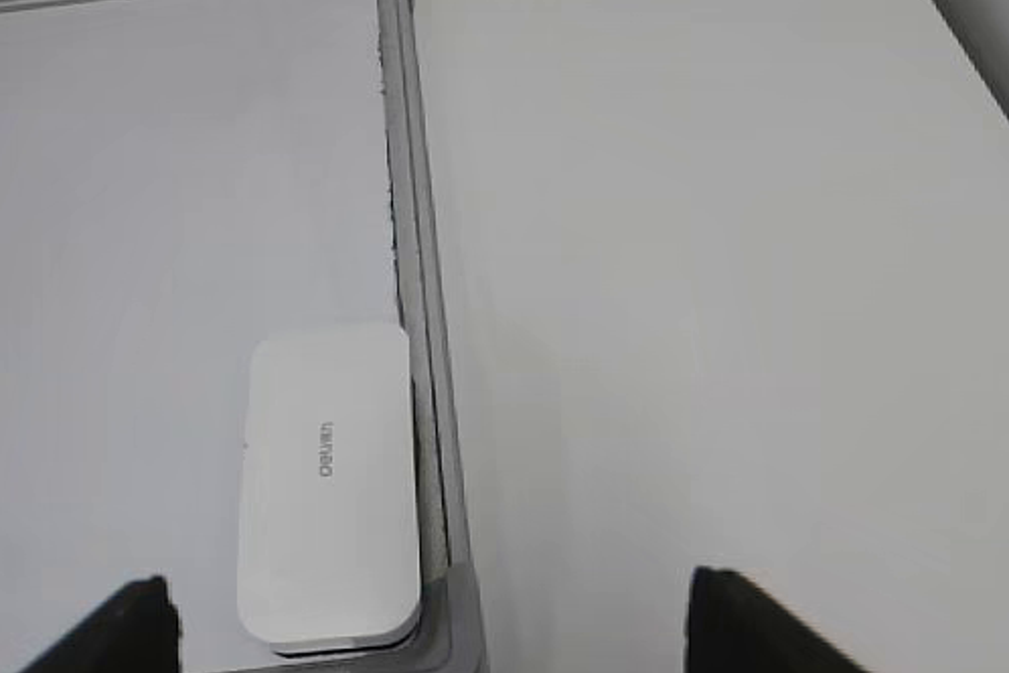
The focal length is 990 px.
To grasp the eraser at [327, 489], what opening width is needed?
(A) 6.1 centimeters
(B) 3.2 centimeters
A
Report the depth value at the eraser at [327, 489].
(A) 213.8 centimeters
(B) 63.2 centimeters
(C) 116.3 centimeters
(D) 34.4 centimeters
D
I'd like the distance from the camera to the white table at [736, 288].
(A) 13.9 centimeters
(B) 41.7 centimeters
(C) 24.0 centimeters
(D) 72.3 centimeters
B
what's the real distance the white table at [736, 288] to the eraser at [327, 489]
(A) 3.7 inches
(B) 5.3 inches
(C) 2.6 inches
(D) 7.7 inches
D
